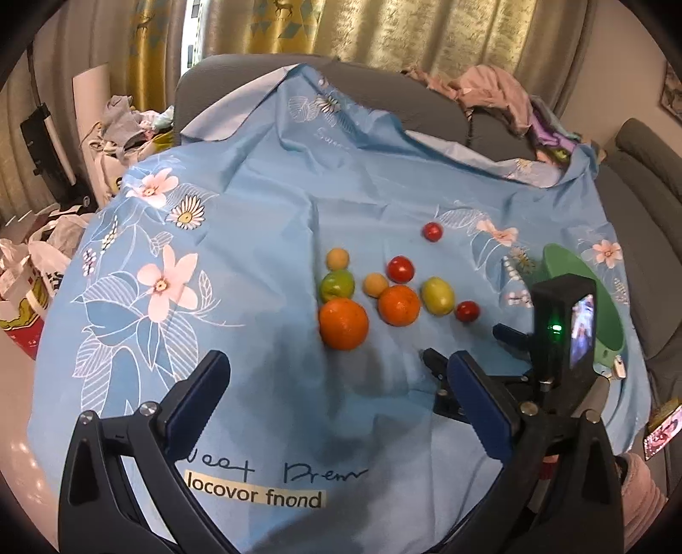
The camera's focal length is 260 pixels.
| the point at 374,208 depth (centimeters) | 35.0 |
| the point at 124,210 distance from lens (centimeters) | 25.2 |
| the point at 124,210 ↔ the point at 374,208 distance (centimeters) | 35.1 |
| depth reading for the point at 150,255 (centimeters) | 24.0 |
